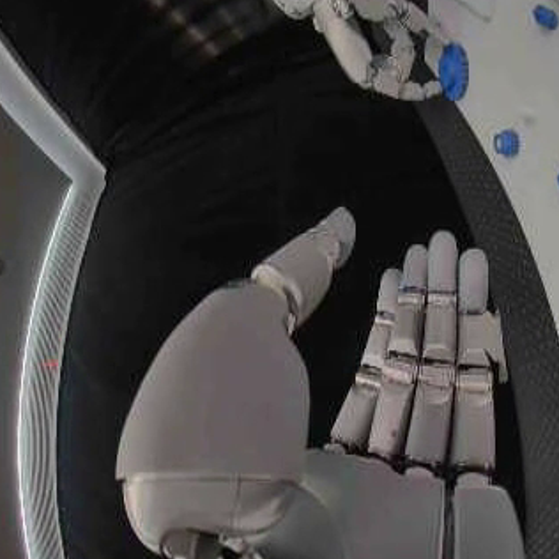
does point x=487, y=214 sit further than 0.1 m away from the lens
Yep.

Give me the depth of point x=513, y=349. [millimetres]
195 mm.

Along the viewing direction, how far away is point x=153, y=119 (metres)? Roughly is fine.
1.34 m.

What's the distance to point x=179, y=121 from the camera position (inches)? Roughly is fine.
55 in.

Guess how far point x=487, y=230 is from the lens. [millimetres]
234 mm.

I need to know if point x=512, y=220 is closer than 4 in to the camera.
Nope.

